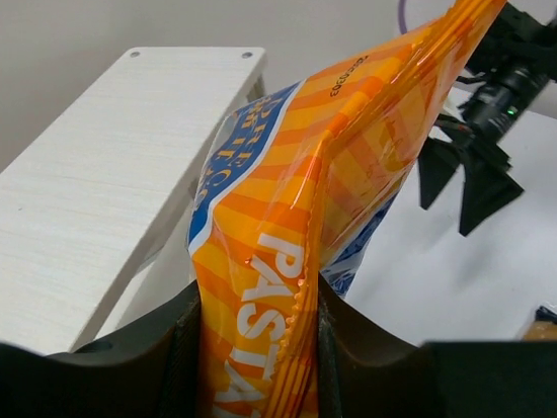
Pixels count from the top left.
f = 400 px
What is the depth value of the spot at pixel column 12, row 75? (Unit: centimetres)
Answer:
48 centimetres.
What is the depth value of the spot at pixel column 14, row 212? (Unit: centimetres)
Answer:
35 centimetres.
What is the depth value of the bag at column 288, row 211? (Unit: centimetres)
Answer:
9 centimetres.
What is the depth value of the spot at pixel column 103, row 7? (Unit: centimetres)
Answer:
52 centimetres.
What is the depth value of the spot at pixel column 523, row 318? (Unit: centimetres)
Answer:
56 centimetres.
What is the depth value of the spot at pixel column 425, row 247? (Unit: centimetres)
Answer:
66 centimetres.
